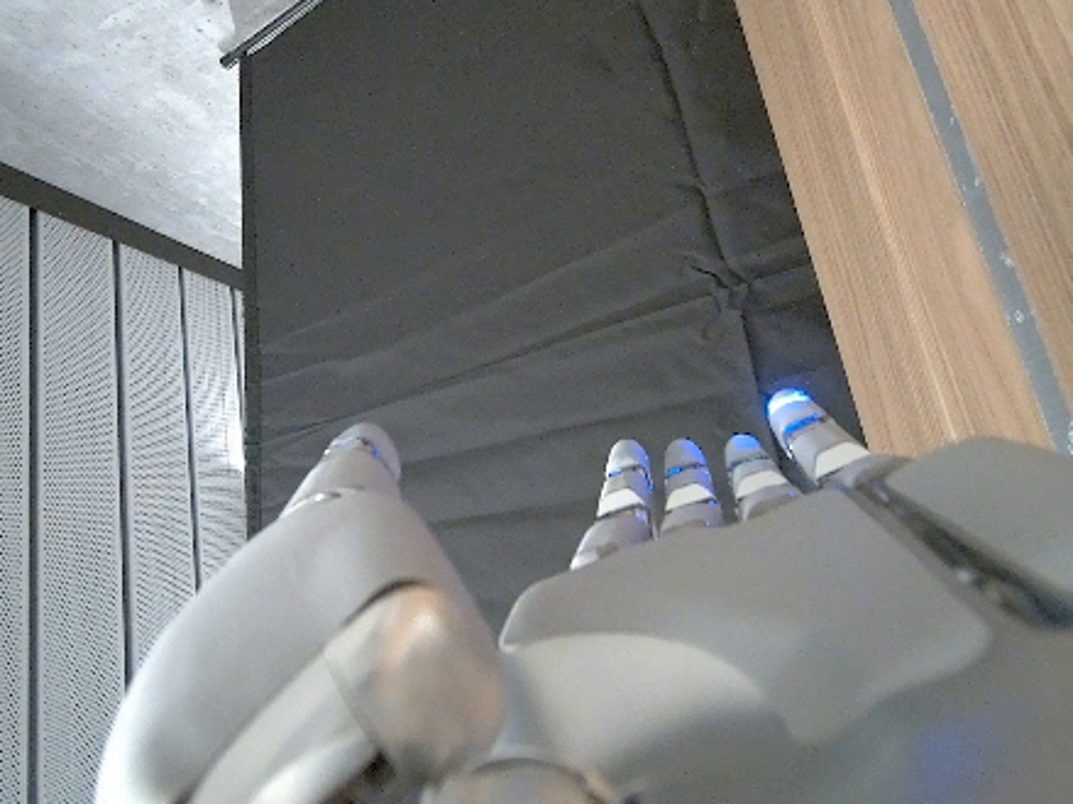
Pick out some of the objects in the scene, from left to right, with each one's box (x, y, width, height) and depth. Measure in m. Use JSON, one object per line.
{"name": "white perforated panel", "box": [37, 215, 88, 589], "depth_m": 1.268}
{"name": "white perforated panel", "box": [120, 247, 76, 420], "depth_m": 1.489}
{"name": "white perforated panel", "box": [183, 271, 64, 311], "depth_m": 1.705}

